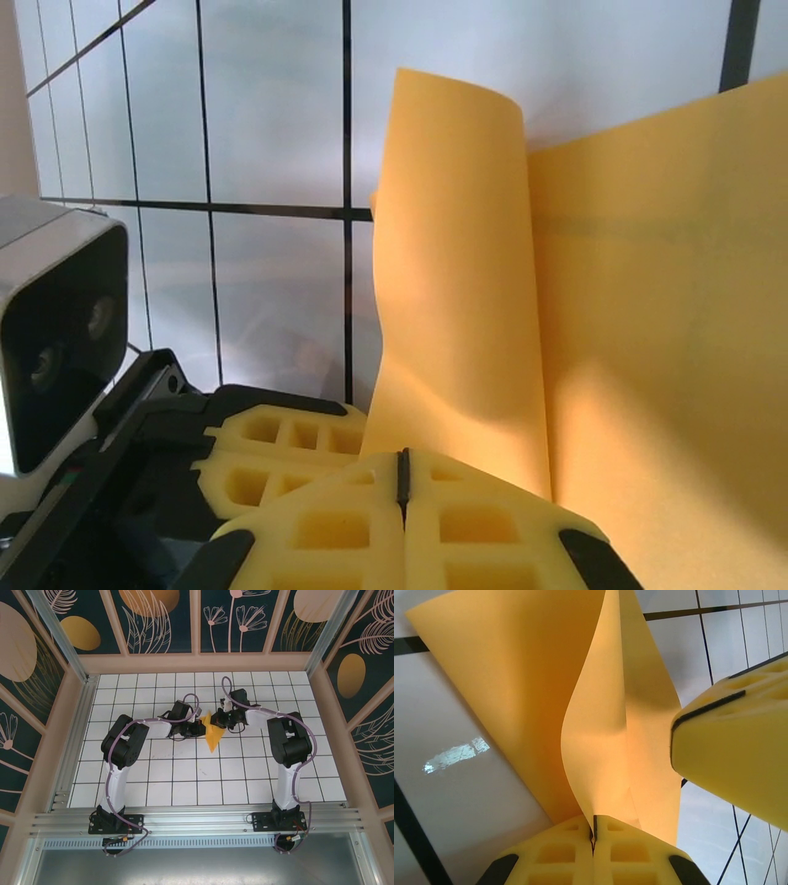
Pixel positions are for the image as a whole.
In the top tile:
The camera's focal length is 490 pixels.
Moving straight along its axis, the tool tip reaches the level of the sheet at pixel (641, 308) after 16 mm.
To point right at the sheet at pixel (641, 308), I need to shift 46 mm right and 29 mm up.
